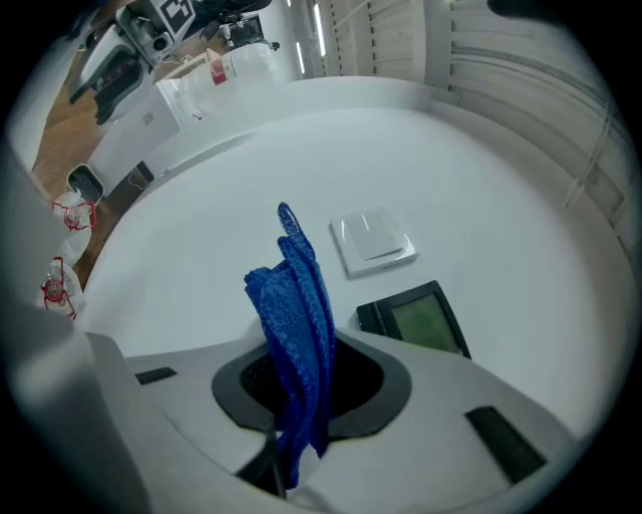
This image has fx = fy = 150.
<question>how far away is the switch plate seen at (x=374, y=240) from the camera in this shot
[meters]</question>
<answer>0.166 meters</answer>
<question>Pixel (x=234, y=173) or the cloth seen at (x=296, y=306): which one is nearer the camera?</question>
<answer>the cloth seen at (x=296, y=306)</answer>
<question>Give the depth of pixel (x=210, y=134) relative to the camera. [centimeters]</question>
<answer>65.0 centimeters</answer>
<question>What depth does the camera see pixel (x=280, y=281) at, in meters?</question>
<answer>0.078 meters</answer>
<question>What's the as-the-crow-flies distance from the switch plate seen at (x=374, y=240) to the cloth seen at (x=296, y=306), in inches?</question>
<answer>4.9 inches</answer>
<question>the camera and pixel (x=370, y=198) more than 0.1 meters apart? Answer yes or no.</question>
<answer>yes</answer>
